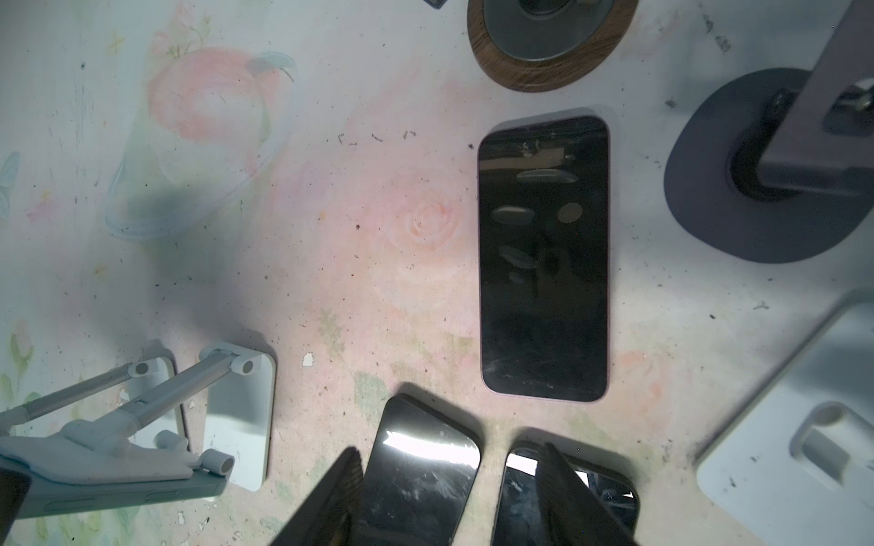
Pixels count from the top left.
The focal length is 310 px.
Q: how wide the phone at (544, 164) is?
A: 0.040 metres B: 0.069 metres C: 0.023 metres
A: B
